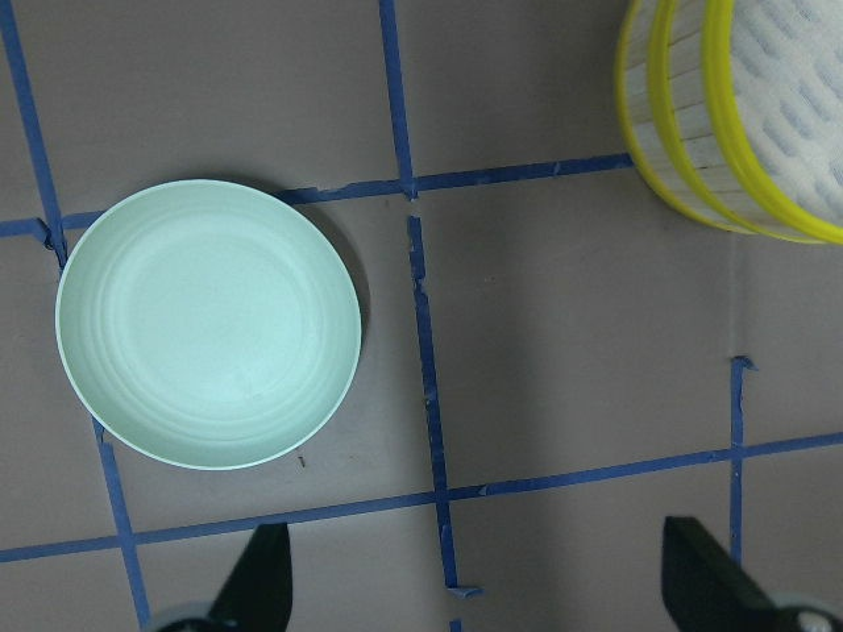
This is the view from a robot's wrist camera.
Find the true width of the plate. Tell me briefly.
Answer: About 8.1 inches.
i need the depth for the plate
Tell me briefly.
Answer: Close to 17.2 inches.
